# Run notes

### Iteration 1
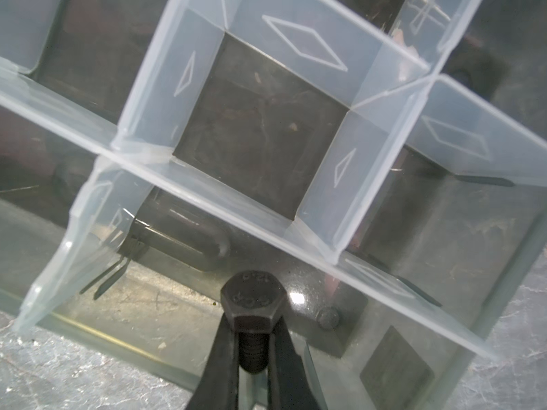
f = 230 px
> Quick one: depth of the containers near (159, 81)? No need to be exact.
7 cm

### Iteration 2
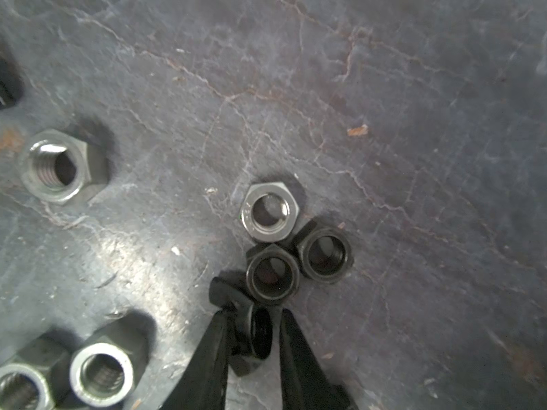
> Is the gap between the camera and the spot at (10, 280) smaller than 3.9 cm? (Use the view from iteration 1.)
No
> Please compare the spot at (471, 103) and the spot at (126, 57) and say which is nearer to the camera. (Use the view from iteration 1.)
The spot at (471, 103)
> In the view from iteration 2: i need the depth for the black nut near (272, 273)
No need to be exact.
10 cm
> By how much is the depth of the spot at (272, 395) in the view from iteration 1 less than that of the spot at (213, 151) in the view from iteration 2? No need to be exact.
3 cm
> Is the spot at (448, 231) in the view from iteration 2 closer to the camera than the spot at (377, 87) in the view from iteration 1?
No
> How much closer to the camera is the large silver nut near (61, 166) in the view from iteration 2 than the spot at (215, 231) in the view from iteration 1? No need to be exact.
4 cm
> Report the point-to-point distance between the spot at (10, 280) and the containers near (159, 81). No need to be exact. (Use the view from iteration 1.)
9 cm
